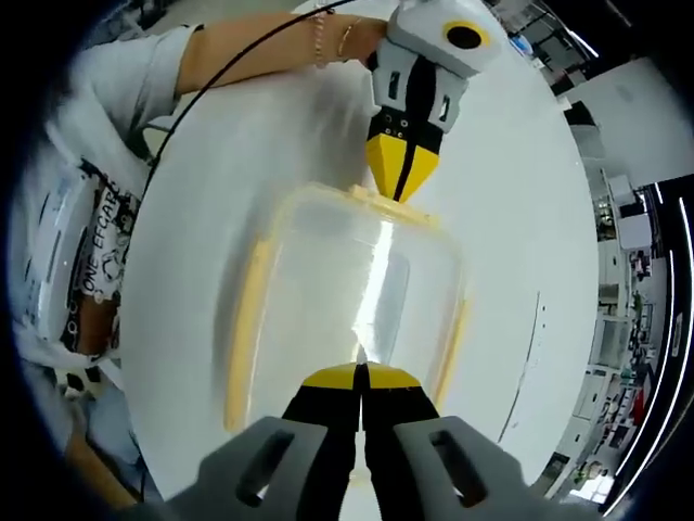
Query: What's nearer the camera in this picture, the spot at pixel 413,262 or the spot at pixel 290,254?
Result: The spot at pixel 290,254
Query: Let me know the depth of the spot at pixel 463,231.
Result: 0.254 m
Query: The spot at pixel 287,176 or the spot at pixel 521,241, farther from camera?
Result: The spot at pixel 521,241
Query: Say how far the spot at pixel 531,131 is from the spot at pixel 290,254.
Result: 0.633 m
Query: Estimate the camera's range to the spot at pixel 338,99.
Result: 0.217 m
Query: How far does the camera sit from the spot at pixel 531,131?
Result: 0.386 m
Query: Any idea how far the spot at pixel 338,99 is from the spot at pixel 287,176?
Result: 0.122 m
